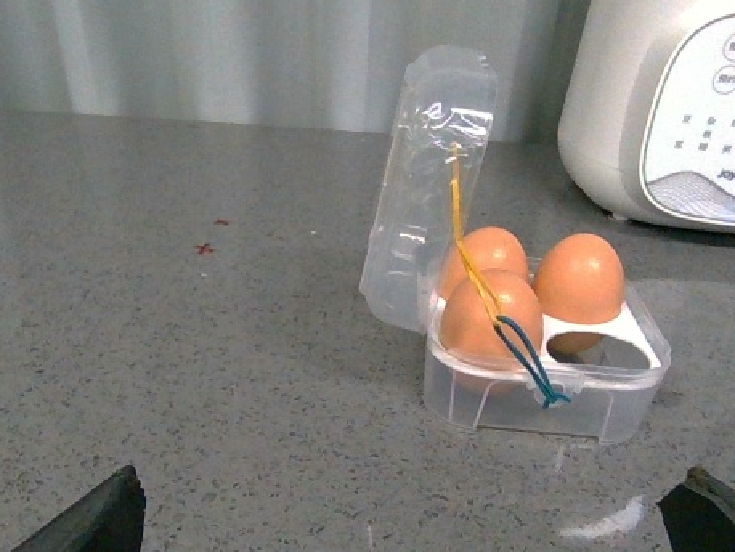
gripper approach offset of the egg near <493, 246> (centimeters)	19.7
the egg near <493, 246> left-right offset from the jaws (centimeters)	right by 5.7
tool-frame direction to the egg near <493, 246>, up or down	down
